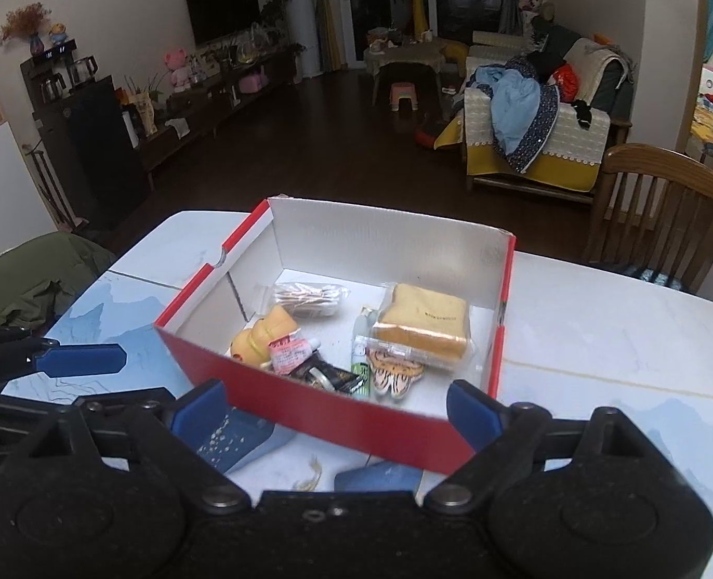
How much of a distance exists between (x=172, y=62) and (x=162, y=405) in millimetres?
3378

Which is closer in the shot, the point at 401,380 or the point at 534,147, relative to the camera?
the point at 401,380

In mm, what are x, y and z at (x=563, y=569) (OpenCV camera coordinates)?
(28, 37, 36)

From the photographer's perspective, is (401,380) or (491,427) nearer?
(491,427)

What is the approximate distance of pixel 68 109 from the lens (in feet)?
4.982

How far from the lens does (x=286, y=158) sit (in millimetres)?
2435

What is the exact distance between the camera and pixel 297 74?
3.991 metres

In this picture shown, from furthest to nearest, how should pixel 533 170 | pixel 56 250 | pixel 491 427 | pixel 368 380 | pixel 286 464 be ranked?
pixel 533 170
pixel 56 250
pixel 368 380
pixel 286 464
pixel 491 427

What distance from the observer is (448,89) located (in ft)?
7.836

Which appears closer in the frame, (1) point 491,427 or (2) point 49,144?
(1) point 491,427

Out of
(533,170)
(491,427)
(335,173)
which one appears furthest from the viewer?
(335,173)

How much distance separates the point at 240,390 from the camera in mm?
311

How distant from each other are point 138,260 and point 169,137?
230.3cm

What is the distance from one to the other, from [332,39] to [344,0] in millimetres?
557

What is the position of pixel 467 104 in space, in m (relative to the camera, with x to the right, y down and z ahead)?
(0.508, -0.832, 1.553)

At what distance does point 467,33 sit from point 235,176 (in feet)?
10.803

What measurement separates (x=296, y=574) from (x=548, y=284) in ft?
1.577

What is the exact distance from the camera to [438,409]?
345 millimetres

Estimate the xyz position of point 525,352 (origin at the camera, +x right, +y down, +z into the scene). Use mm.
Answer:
(180, 66, 381)

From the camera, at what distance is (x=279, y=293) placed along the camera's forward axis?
39.6 cm

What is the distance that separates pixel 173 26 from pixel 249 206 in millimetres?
1967

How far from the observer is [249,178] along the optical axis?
90.05 inches

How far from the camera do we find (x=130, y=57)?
2105 mm
